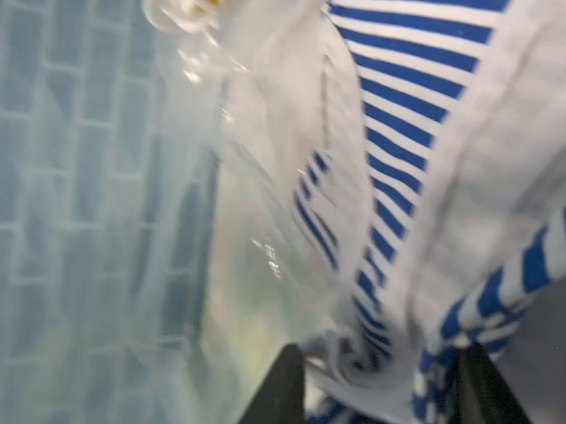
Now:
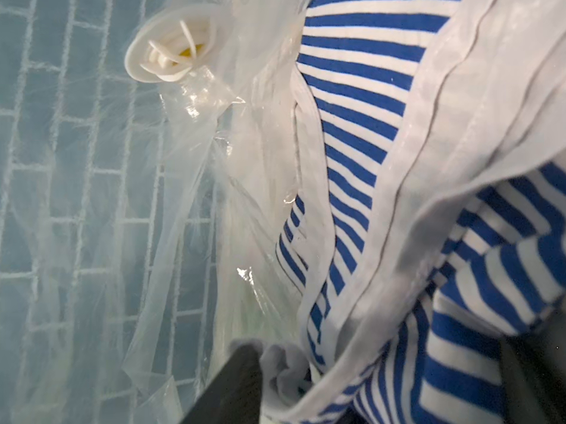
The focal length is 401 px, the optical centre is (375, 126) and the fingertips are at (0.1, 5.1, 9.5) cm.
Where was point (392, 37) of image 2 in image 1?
out of view
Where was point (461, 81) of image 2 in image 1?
[563, 32]
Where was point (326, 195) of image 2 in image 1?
[363, 156]
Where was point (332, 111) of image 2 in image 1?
[376, 67]
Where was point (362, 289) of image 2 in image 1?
[421, 255]
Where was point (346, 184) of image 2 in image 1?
[392, 144]
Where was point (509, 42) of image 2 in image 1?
out of view
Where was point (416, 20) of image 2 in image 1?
out of view
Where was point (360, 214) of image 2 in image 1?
[410, 177]
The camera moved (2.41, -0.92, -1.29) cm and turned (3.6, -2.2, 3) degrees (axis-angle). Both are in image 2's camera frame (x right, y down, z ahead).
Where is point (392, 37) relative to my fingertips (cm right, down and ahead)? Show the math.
In image 1: out of view, so can't triangulate
Estimated depth ~ 12.4 cm
Right of the camera ~ 0.5 cm
Down from the camera ~ -2.6 cm
From the fingertips = (right, down, depth) - fingertips = (0.5, -2.6, 12.4) - (0.1, 5.1, 9.5) = (0.4, -7.7, 2.9) cm
Between the fingers? no
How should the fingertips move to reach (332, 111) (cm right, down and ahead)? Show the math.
In image 1: (376, 67)
Lens distortion: small
Corrected for the turn = (376, 67) rotated by (-3.6, 2.2, -3) degrees = (389, 92)
Shift in x = 389 - 332 = 57 px
Pixels from centre = 389 - 375 = 14 px
Depth = (focal length * move right - pixels from centre * move ahead) / shift = (401 * 2.41 - 14 * (-1.29)) / 57 = (966.41 - (-18.06)) / 57 = 984.47 / 57 = 17.3 cm
Right of the camera = (x - centre x) * depth / focal length = (332 - 375) * 17.3 / 401 = -1.9 cm
Down from the camera = (y - centre y) * depth / focal length = (111 - 126) * 17.3 / 401 = -0.6 cm
From the fingertips = (right, down, depth) - fingertips = (-1.9, -0.6, 17.3) - (0.1, 5.1, 9.5) = (-2.0, -5.7, 7.8) cm
Between the fingers? no
